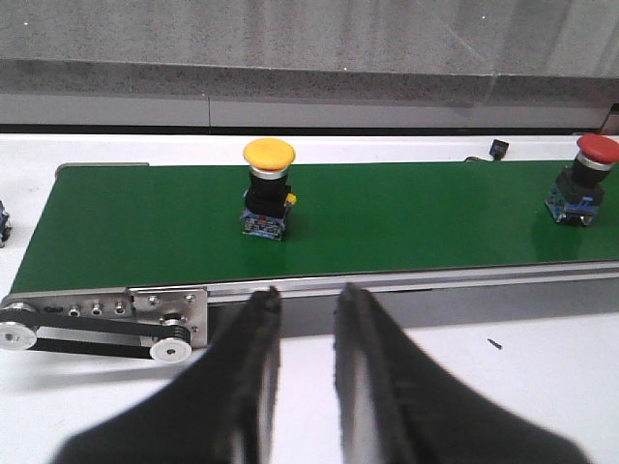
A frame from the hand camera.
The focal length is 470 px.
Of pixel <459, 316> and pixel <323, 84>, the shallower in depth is pixel <459, 316>.
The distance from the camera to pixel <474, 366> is 15.3 inches.
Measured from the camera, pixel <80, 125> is 23.6 inches away.
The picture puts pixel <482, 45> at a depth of 28.4 inches.
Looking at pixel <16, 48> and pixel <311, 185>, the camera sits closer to pixel <311, 185>.
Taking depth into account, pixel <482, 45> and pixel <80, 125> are 22.8 inches apart.
